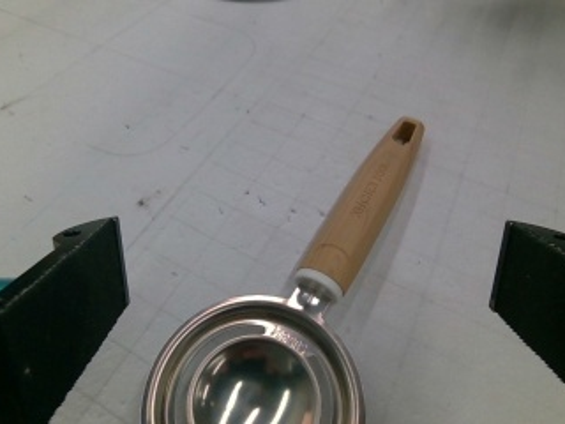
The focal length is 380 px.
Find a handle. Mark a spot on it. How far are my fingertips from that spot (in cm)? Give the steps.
Where the fingertips would meet: pixel (302, 237), depth: about 11.4 cm
Handle: pixel (343, 241), depth: about 15.7 cm
Ahead = object depth - fingertip depth = 15.7 - 11.4 = 4.3 cm
Right of the fingertips: about 2.0 cm
Down from the fingertips: about 0.4 cm
Total distance = sqrt(ahead^2 + right^2 + down^2) = sqrt(4.3^2 + 2.0^2 + 0.4^2) = 4.8 cm
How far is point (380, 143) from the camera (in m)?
0.200
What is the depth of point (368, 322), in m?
0.157
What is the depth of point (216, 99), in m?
0.236
